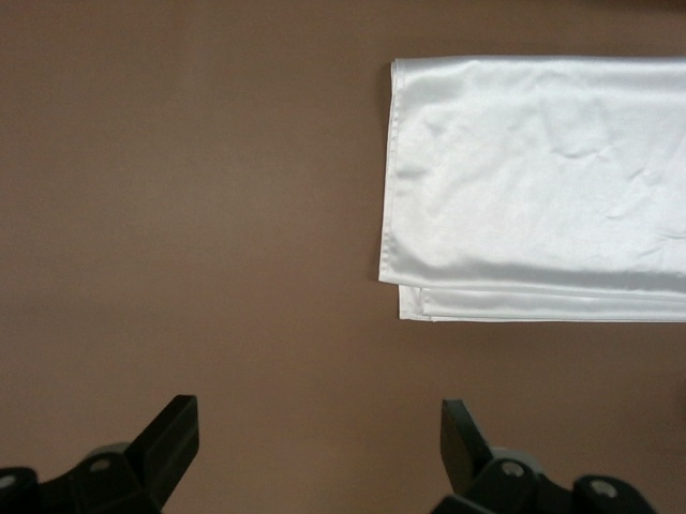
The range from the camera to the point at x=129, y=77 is 58 cm.
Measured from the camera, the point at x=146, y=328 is 61 cm away.
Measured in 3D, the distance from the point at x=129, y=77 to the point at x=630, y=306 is 78 cm.
